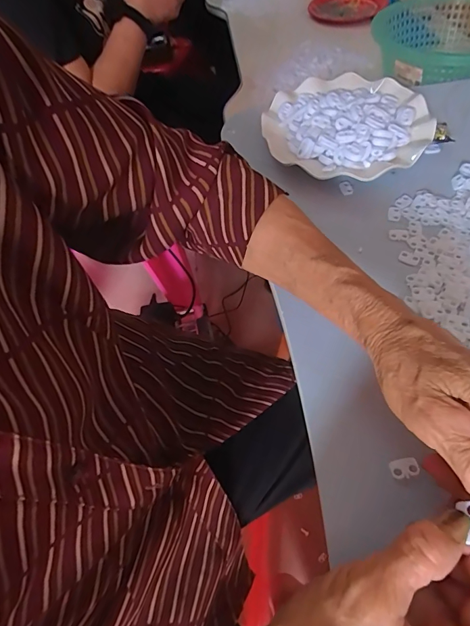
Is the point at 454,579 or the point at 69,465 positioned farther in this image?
the point at 69,465

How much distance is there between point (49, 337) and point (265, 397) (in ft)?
0.867

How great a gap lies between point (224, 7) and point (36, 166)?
3.347 feet

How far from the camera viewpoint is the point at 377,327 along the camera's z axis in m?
0.209

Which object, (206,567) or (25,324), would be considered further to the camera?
(206,567)

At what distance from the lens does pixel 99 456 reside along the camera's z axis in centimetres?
28.0

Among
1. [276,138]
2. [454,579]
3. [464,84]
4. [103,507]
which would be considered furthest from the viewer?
[464,84]

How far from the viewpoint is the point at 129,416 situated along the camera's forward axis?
0.324 meters

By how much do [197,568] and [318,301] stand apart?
285mm

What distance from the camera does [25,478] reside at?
0.226 metres

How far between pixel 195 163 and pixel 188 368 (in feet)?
0.722

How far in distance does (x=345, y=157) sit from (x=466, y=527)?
1.139 ft

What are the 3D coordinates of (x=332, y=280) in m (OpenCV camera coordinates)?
(0.064, -0.020, 0.239)

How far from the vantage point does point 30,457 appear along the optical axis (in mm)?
225

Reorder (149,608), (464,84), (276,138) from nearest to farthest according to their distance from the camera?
(149,608) < (276,138) < (464,84)

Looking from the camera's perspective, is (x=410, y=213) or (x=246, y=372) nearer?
(x=410, y=213)

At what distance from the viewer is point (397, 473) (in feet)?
0.755

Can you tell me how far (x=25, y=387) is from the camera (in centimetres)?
22.9

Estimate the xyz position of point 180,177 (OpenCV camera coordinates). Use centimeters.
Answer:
(-3.4, -9.5, 29.3)

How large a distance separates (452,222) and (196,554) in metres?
0.397

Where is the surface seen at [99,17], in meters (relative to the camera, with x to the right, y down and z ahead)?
(-0.249, -0.572, 0.845)

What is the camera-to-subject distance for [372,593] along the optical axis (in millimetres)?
147

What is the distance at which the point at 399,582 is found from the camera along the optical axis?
0.147 metres
